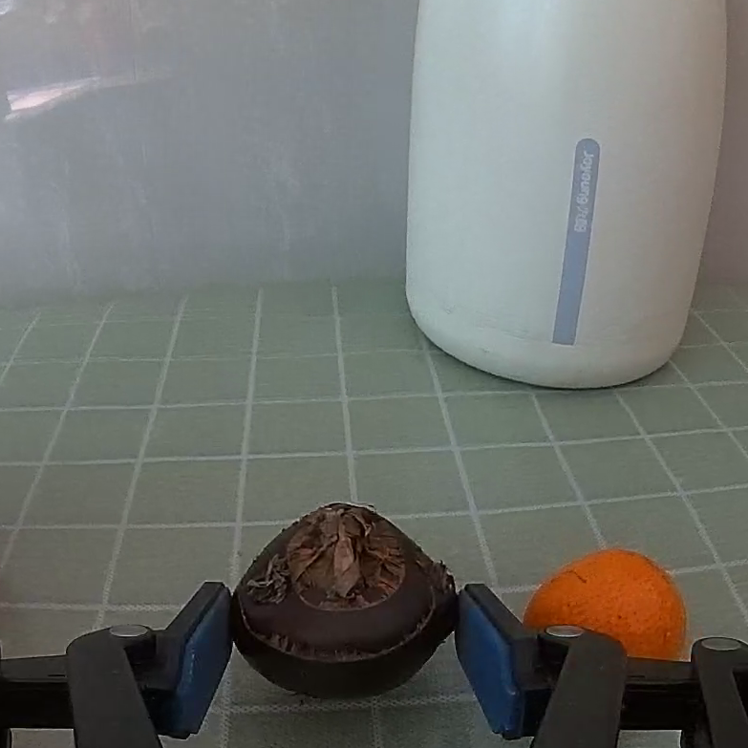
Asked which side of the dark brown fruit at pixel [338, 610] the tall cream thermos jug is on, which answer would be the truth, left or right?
Right
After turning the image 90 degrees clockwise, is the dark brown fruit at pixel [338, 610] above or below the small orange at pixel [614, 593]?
Above
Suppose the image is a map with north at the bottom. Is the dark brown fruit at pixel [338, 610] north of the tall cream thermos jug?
Yes
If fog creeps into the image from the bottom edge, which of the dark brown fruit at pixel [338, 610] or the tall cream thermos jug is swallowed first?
The dark brown fruit
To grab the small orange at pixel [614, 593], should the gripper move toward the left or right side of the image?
Right
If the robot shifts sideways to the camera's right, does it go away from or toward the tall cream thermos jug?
Toward
